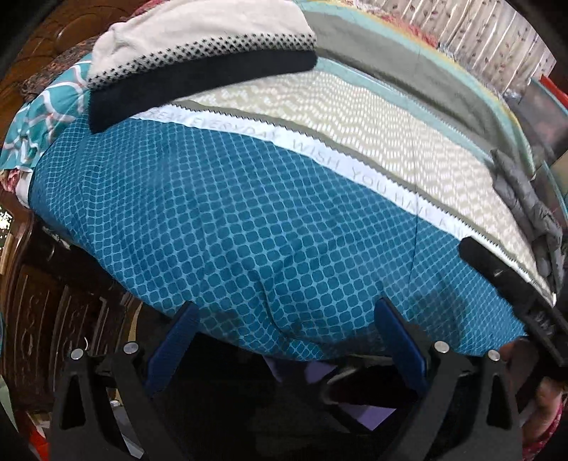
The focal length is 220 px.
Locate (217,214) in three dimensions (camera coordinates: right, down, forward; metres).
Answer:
(-0.062, -0.025, 0.199)

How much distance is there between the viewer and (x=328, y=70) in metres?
0.386

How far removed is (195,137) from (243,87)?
159 mm

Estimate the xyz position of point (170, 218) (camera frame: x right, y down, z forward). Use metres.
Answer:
(-0.111, -0.021, 0.193)

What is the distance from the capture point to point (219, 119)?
26.0cm

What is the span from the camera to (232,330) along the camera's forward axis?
180mm

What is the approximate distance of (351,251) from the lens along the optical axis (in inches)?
8.12

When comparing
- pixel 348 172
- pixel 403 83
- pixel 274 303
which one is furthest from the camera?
pixel 403 83

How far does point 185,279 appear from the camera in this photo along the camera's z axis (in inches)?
7.08

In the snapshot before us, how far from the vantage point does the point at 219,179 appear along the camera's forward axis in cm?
21.7

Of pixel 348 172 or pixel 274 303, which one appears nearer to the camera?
pixel 274 303

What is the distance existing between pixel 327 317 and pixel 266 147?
19.8cm

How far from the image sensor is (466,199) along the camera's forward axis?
0.970 feet

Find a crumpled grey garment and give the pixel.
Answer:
[525, 198]

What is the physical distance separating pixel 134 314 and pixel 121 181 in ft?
2.042

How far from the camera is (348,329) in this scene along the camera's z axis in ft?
0.590

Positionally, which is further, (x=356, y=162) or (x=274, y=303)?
(x=356, y=162)

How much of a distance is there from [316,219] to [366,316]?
10.5 centimetres
